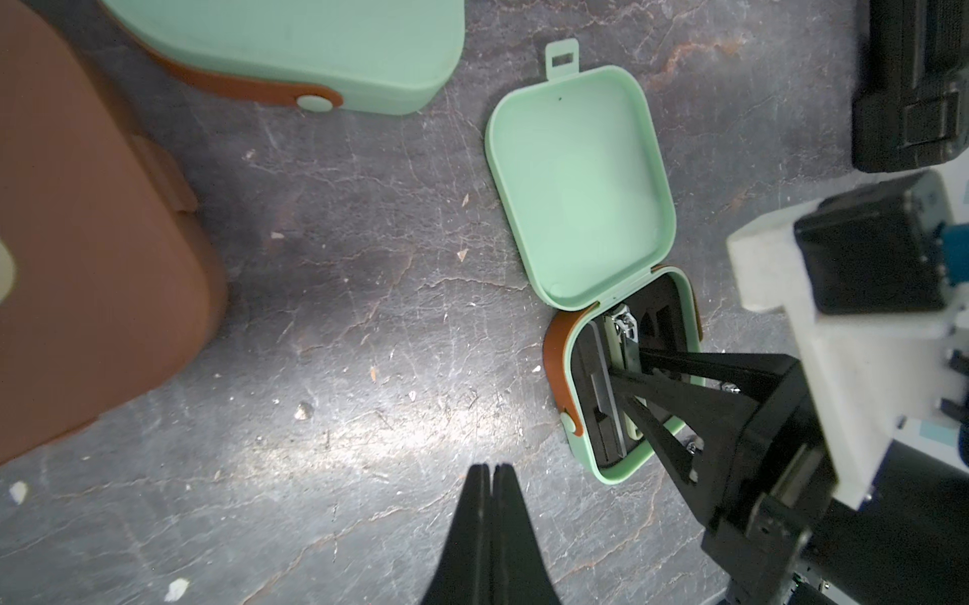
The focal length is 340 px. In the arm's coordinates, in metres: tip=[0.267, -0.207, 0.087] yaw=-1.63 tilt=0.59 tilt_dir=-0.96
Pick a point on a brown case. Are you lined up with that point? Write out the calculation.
Brown case: at (112, 307)
Spot straight below the gripper: (414, 390)
Gap right in the image ≈ -0.089 m
Gap up in the image ≈ 0.048 m
Image right, in the arm's axes = (cos(yaw), sin(yaw)) = (cos(-1.63), sin(-1.63)) = (-0.059, -0.998)
Image up, in the arm's axes = (-sin(yaw), cos(yaw)) = (0.998, -0.059)
Move = gap right × image right + gap up × image up = -0.089 × (-0.059, -0.998) + 0.048 × (0.998, -0.059) = (0.053, 0.086) m
Target = tip + move = (0.267, -0.207) + (0.053, 0.086) = (0.320, -0.121) m
Distance to move = √(0.053² + 0.086²) = 0.101 m
Lined up (within 0.02 m)? 0.101 ≥ 0.02, so no
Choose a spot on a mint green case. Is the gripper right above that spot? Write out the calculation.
Mint green case: at (378, 49)
Spot straight below the gripper: (414, 390)
Gap right in the image ≈ -0.016 m
Gap up in the image ≈ 0.125 m
Image right, in the arm's axes = (cos(yaw), sin(yaw)) = (cos(-1.63), sin(-1.63)) = (-0.059, -0.998)
Image up, in the arm's axes = (-sin(yaw), cos(yaw)) = (0.998, -0.059)
Move = gap right × image right + gap up × image up = -0.016 × (-0.059, -0.998) + 0.125 × (0.998, -0.059) = (0.126, 0.009) m
Target = tip + move = (0.267, -0.207) + (0.126, 0.009) = (0.393, -0.198) m
Distance to move = √(0.126² + 0.009²) = 0.126 m
Lined up (within 0.02 m)? 0.126 ≥ 0.02, so no
